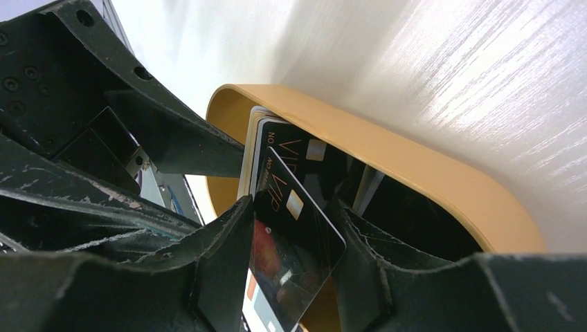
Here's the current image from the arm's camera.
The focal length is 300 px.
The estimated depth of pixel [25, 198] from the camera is 104 millimeters.
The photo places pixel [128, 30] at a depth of 482 millimeters.
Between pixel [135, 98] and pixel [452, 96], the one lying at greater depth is pixel [135, 98].
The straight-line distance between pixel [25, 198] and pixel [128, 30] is 476 millimeters.
